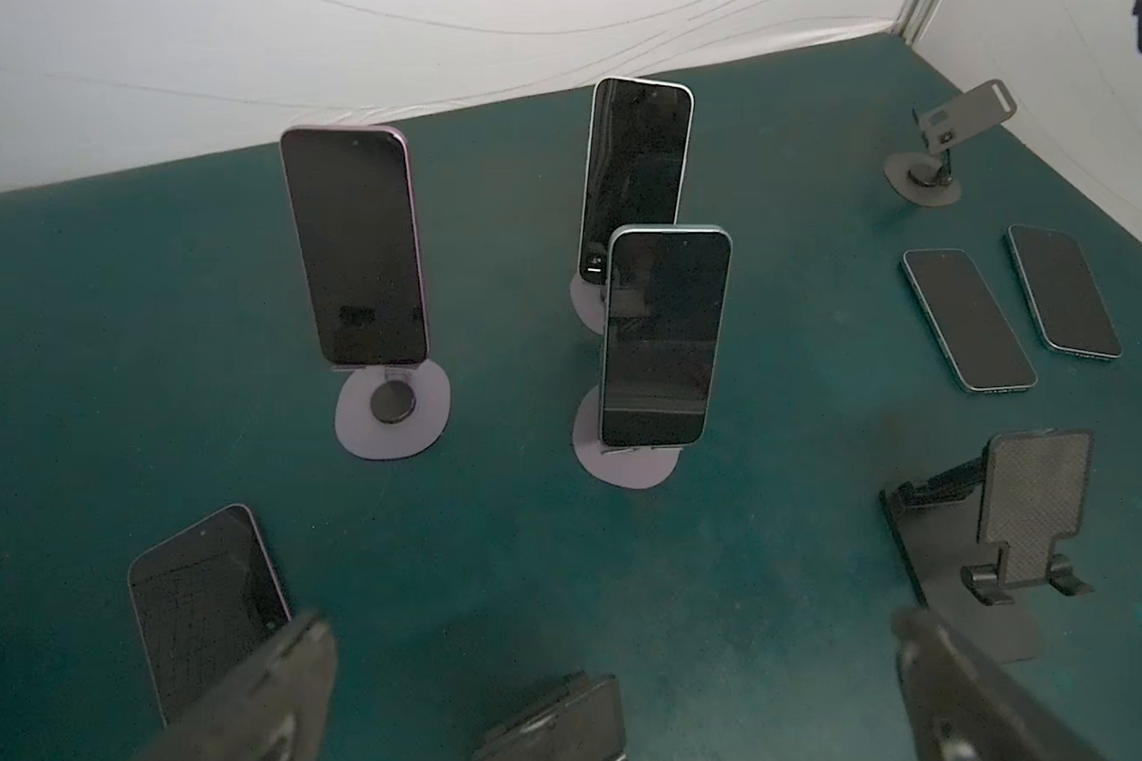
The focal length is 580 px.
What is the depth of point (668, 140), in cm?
41.1
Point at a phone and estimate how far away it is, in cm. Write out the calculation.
Position in the image: (344, 163)
Opposite edges: (341, 127), (368, 365)
Apparent span = √((368 − 341)² + (365 − 127)²) = 240 px
Physical span ≈ 14.1 cm
Distance from the camera = focal length × physical span ÷ apparent span = 580 × 14.1 ÷ 240 = 34.1 cm
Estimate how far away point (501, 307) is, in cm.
49.6
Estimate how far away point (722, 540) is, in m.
0.402
